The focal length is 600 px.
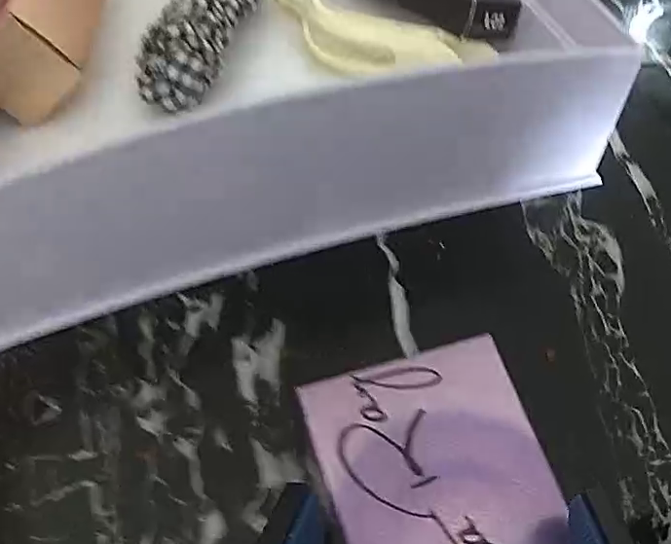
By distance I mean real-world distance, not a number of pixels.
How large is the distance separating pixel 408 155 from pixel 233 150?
0.049m

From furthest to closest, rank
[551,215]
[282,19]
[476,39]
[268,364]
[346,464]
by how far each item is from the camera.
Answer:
[282,19], [476,39], [551,215], [268,364], [346,464]

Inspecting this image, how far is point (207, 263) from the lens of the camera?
0.566 ft

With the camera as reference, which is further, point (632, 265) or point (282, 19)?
point (282, 19)

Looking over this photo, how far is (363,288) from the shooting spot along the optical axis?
172 millimetres

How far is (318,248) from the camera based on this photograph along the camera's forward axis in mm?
181

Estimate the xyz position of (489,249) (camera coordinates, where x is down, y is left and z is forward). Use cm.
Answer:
(-0.7, -4.7, 17.9)

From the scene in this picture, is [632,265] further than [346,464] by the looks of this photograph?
Yes

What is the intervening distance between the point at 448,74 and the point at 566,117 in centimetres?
4.7

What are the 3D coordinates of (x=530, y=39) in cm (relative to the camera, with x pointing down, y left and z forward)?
(-9.0, -7.0, 20.5)

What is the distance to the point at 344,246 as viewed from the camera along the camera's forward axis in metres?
0.181

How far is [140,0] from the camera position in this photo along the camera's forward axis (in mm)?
273

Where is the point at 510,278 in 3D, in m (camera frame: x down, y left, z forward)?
(0.002, -0.052, 0.173)

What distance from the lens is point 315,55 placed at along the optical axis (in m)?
0.224

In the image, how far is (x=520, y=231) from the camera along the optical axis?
0.184 meters

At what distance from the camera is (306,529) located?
100mm

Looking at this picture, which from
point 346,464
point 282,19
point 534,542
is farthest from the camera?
point 282,19

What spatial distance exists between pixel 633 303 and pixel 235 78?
167 mm

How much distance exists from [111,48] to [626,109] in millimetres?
227

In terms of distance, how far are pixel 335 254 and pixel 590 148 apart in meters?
0.090

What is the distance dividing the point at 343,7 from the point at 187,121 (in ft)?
0.512

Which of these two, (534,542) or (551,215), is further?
(551,215)

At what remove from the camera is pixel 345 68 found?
0.218m
